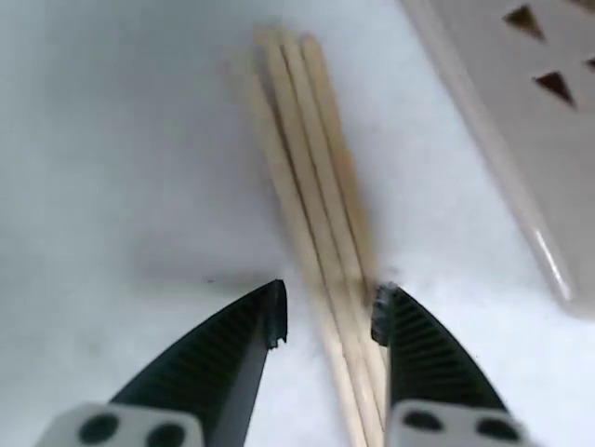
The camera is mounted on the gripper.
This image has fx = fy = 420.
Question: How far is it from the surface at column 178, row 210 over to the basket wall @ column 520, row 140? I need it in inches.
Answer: 4.2 in

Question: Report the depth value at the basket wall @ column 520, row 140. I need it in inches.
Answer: 5.0 in

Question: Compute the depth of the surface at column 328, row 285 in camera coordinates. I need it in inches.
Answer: 5.4 in

